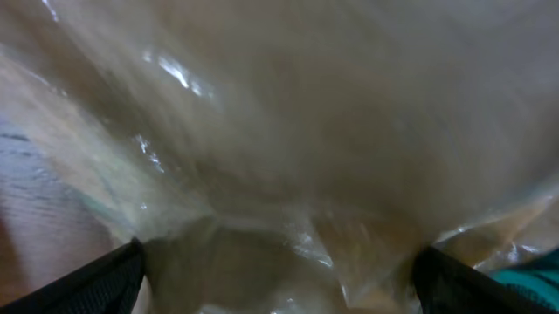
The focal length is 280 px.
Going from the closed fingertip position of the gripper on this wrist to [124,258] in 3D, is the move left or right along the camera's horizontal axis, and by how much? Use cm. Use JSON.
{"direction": "left", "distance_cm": 4.5}

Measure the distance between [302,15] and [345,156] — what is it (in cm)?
3.7

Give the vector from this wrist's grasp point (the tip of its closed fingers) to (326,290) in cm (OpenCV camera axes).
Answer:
(1.7, 1.1, 0.1)

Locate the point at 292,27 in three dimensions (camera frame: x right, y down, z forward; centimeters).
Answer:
(0.3, -2.8, 6.1)

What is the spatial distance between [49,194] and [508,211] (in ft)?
0.463

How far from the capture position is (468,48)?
6.3cm

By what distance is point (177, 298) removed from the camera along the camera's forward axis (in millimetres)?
98

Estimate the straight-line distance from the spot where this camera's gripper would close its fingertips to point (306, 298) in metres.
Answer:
0.018

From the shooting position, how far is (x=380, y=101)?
70 millimetres

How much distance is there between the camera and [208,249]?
0.303 feet

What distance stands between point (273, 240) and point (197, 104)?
4.9 centimetres

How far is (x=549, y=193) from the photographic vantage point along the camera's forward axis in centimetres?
8.4

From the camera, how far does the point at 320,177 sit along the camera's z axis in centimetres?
8.1

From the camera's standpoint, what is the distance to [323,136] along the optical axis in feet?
0.246

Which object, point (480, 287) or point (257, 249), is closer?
point (480, 287)

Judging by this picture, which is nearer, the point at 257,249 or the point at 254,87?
the point at 254,87

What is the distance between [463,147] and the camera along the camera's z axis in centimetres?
7.7

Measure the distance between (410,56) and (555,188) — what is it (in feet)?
0.210

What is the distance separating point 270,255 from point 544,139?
0.085 meters

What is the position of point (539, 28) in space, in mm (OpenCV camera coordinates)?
(57, -28, 61)

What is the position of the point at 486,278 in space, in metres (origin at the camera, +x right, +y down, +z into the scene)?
(0.052, 0.030, 0.069)

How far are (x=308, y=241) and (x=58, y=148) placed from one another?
3.04 inches

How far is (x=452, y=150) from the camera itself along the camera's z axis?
0.253 feet
